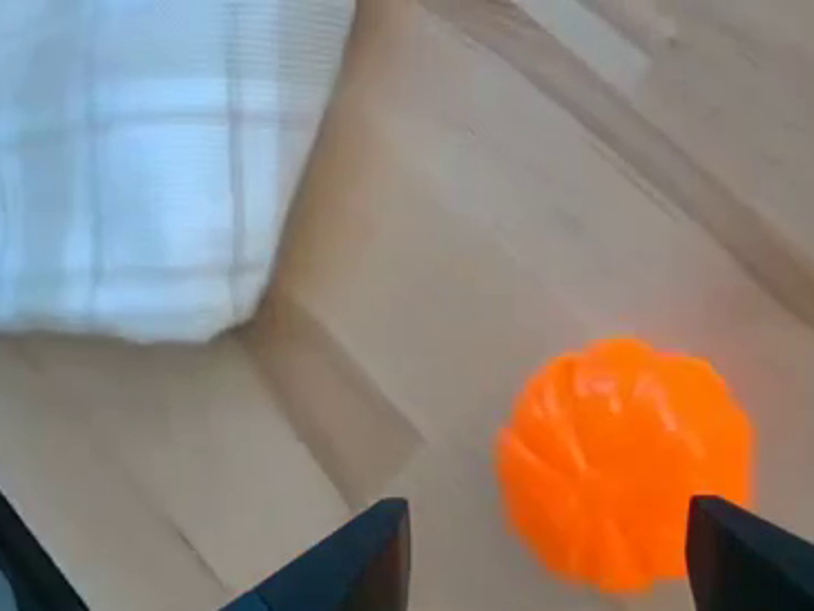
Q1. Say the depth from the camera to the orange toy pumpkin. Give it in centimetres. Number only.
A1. 14.1

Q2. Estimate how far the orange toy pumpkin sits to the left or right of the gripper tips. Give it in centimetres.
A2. 1.7 to the right

